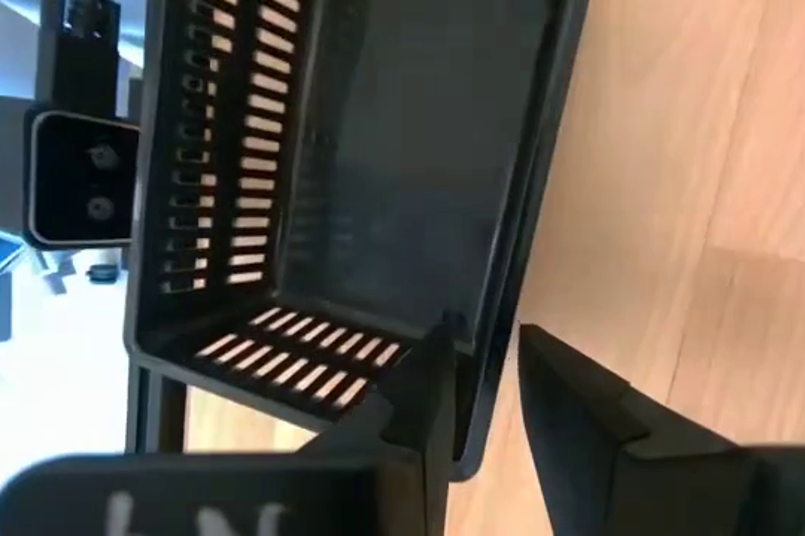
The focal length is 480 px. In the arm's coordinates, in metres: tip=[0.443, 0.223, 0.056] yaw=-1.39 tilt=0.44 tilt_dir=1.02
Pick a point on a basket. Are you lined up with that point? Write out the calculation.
Basket: at (419, 194)
Going straight down, the gripper lands at: (499, 340)
Gap right in the image ≈ -0.037 m
Gap up in the image ≈ 0.037 m
Image right, in the arm's axes = (cos(yaw), sin(yaw)) = (cos(-1.39), sin(-1.39)) = (0.180, -0.984)
Image up, in the arm's axes = (-sin(yaw), cos(yaw)) = (0.984, 0.180)
Move = gap right × image right + gap up × image up = -0.037 × (0.180, -0.984) + 0.037 × (0.984, 0.180) = (0.030, 0.043) m
New position = tip + move = (0.443, 0.223) + (0.030, 0.043) = (0.473, 0.266) m
Distance to move = √(0.030² + 0.043²) = 0.052 m
Lined up (within 0.02 m)? 0.052 ≥ 0.02, so no
